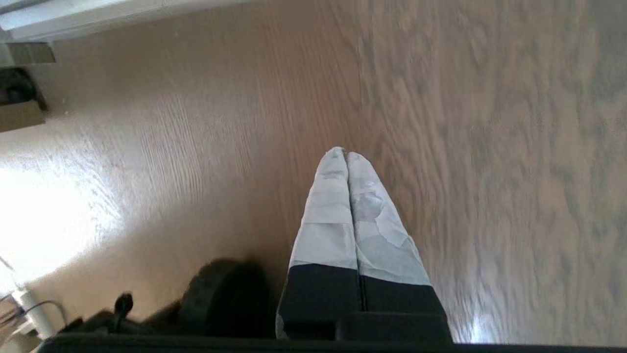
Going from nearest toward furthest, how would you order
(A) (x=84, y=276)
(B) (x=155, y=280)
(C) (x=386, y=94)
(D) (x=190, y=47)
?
(C) (x=386, y=94) → (D) (x=190, y=47) → (B) (x=155, y=280) → (A) (x=84, y=276)

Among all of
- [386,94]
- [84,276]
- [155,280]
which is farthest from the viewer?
[84,276]

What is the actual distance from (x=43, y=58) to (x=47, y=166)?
10.97 inches

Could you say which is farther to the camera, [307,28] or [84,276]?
[84,276]

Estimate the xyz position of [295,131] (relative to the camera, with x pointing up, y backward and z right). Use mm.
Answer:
(58, -405, -26)

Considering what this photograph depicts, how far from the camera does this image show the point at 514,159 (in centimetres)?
31.2

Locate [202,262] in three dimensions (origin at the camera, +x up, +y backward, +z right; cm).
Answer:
(-16.3, -60.5, -21.7)

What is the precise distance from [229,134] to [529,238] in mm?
392

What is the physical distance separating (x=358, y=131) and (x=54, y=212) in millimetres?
831

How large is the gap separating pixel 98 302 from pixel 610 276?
112.6 centimetres

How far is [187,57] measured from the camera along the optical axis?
0.426 meters

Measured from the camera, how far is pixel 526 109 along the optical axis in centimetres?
29.1

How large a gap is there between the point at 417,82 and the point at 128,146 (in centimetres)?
49.7

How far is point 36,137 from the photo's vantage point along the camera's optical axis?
2.197ft

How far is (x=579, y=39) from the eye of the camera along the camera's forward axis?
0.256m

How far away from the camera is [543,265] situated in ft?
1.122

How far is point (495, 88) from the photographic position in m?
0.295

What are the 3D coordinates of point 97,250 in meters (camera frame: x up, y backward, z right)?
(-0.182, -0.768, -0.537)

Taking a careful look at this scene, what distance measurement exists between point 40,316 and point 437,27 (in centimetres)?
149.5

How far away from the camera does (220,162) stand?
481 mm

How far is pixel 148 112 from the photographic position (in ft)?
1.643

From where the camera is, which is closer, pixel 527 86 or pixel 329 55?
pixel 527 86
